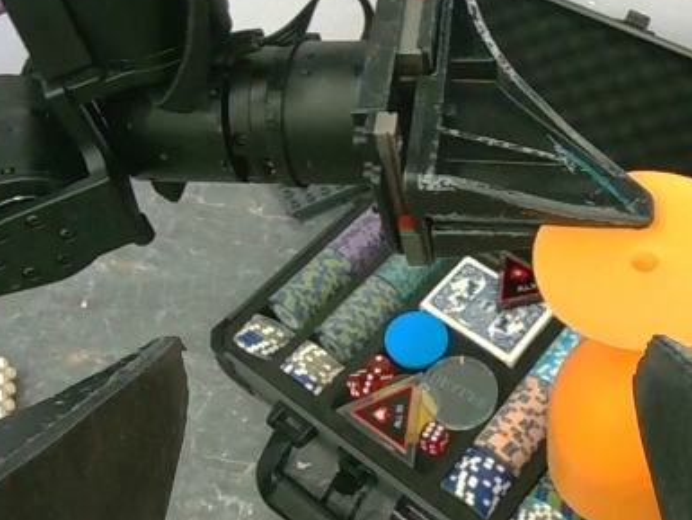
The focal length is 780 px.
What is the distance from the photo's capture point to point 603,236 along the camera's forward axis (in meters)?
0.26

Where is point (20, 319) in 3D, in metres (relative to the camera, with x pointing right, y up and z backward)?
(-0.293, -0.054, -0.735)

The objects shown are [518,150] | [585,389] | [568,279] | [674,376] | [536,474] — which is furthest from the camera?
[536,474]

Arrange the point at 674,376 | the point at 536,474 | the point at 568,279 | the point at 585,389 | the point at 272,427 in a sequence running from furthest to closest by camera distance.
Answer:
the point at 272,427 > the point at 536,474 > the point at 585,389 > the point at 568,279 > the point at 674,376

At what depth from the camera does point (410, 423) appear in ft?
1.86

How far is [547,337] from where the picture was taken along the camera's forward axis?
59.6cm

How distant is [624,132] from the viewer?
600mm

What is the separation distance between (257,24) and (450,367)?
491 millimetres

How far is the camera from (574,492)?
33.7cm

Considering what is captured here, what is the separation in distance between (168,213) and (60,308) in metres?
0.14

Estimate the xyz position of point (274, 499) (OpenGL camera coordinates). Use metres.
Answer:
(-0.052, -0.177, -0.582)

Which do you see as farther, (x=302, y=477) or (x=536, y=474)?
(x=302, y=477)

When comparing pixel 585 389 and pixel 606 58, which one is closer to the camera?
pixel 585 389

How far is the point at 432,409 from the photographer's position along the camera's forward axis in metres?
0.57

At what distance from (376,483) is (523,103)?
14.01 inches

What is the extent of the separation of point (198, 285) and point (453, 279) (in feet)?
0.81

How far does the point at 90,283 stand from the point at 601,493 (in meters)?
0.56

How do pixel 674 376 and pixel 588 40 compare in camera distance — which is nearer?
pixel 674 376

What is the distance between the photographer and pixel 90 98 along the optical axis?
0.28 meters

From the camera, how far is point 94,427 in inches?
4.27

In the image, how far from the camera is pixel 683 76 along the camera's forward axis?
0.56 m

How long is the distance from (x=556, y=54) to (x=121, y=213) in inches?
17.07

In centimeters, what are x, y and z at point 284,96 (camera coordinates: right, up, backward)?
(-2.2, 6.1, -29.2)
